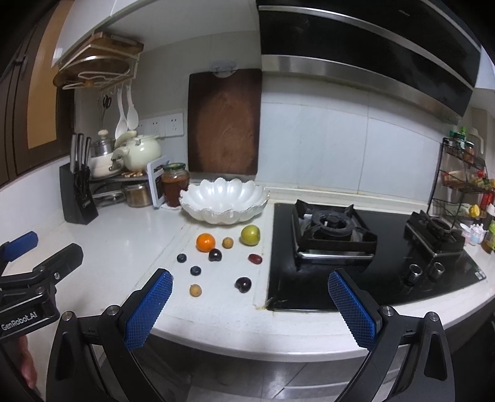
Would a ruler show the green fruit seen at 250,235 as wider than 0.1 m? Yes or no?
No
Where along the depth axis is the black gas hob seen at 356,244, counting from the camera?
About 0.384 m
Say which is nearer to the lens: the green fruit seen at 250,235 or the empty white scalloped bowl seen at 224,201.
The green fruit
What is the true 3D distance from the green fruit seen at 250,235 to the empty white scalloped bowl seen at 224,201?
About 0.271 m
